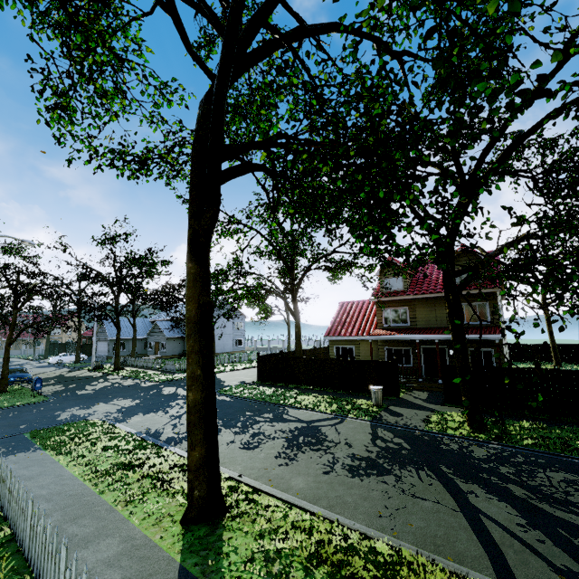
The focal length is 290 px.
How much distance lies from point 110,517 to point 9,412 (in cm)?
1550

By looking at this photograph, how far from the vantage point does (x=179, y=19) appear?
798 centimetres

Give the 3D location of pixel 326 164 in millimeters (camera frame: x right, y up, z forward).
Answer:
(833, 2849, 6582)

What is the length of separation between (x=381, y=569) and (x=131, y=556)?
181 inches

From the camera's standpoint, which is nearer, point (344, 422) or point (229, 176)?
point (229, 176)

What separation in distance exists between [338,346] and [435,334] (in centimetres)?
919

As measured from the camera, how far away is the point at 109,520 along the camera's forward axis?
6.49m

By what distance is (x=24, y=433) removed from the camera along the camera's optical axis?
12.7m

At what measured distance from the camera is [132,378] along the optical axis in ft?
90.1

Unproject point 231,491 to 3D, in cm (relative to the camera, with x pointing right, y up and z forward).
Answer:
(-156, -540, 774)

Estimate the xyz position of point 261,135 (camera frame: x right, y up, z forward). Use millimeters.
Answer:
(-601, 3253, 6105)

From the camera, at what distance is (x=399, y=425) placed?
1250 centimetres

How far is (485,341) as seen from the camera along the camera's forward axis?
18703 mm

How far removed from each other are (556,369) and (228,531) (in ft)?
49.2

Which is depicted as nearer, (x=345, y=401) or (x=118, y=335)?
(x=345, y=401)

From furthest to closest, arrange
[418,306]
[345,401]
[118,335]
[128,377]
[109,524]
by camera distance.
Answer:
[118,335] > [128,377] > [418,306] > [345,401] > [109,524]

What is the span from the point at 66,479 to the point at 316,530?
7392mm

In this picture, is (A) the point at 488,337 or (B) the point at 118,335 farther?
(B) the point at 118,335

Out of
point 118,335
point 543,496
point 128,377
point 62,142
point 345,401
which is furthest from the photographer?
point 118,335

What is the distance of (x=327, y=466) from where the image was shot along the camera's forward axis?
9039mm

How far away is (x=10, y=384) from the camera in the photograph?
2419 centimetres

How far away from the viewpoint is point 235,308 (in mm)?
28844

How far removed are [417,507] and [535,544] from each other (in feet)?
7.05
